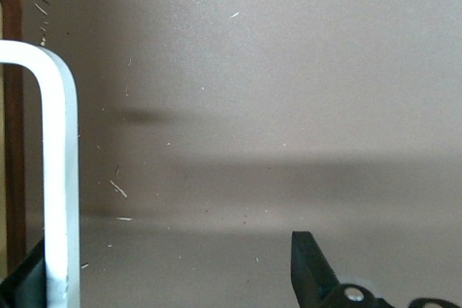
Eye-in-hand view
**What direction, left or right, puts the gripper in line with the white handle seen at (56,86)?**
Left.

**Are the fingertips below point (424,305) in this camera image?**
No.

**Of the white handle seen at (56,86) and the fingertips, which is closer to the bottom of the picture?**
The fingertips.

